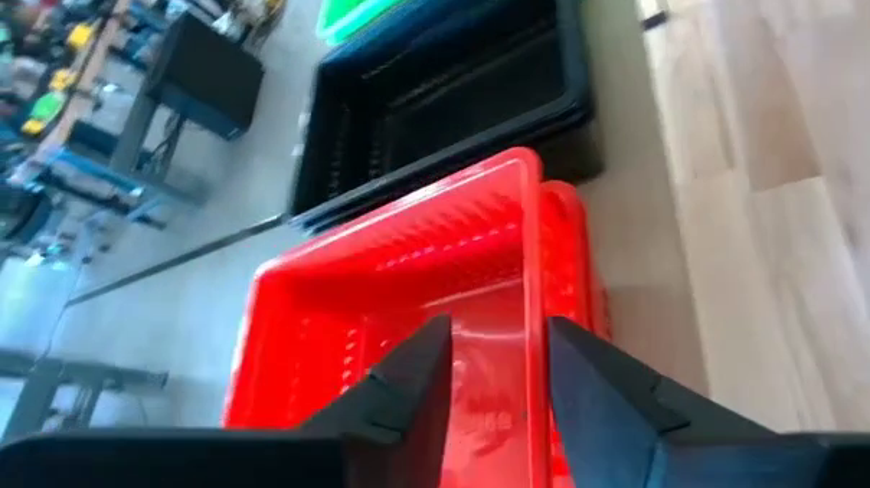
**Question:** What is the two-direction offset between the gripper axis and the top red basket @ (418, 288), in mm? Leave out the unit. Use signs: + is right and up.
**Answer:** [-31, -28]

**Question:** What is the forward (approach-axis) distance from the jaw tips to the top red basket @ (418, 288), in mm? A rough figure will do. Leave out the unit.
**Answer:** 94

